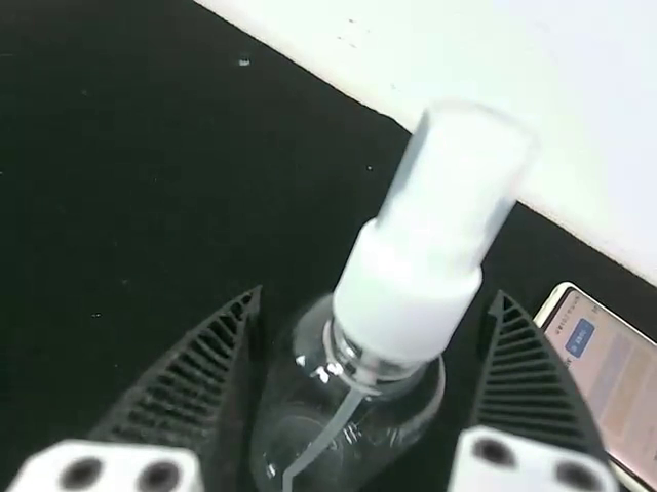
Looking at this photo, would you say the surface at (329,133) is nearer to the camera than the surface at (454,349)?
no
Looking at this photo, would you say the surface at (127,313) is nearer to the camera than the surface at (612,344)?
yes
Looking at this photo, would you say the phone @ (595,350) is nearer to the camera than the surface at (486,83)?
yes
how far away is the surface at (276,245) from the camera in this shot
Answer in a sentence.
Looking through the camera, the surface at (276,245) is about 23.2 centimetres away.
